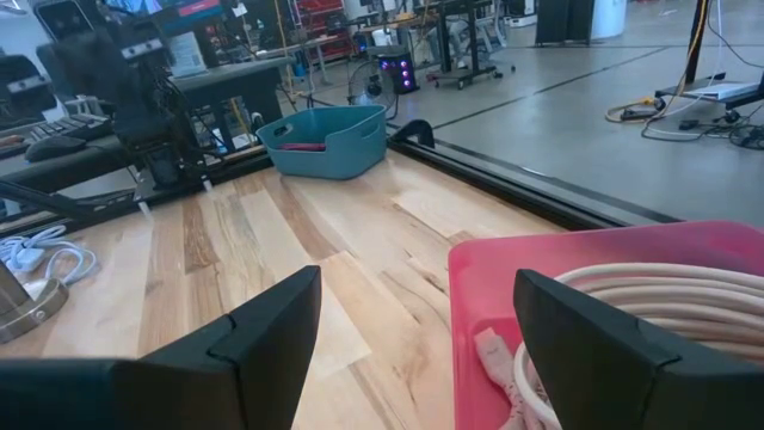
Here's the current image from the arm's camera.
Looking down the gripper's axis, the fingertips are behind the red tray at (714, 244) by 12.5 cm.
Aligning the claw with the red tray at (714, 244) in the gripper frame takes 19.9 cm to the right and 4.6 cm down.
